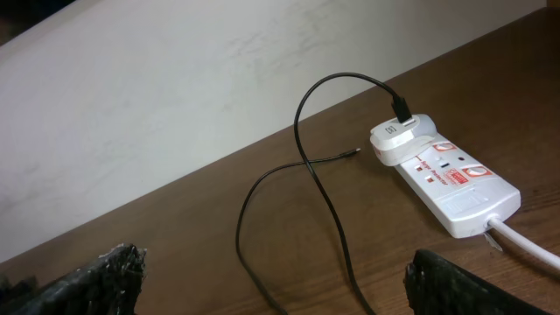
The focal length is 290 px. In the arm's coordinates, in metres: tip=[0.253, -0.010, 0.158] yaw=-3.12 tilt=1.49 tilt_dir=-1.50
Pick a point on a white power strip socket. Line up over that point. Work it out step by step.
White power strip socket: at (467, 196)
Where the gripper would land: below the picture
Offset right in the picture ≈ 0.119 m
Offset up in the picture ≈ 0.140 m
Picture right, in the arm's axes = (cos(yaw), sin(yaw)) = (cos(-3.12), sin(-3.12)) = (-1.000, -0.022)
Picture up, in the arm's axes = (-sin(yaw), cos(yaw)) = (0.022, -1.000)
Move = offset right · picture right + offset up · picture up = 0.119 · (-1.000, -0.022) + 0.140 · (0.022, -1.000) = (-0.116, -0.143) m
Target = tip + move = (0.253, -0.010) + (-0.116, -0.143) = (0.137, -0.153) m
Length of the move = √((-0.116)² + (-0.143)²) = 0.184 m
Lined up to begin with (within 0.02 m)? 0.184 ≥ 0.02, so no
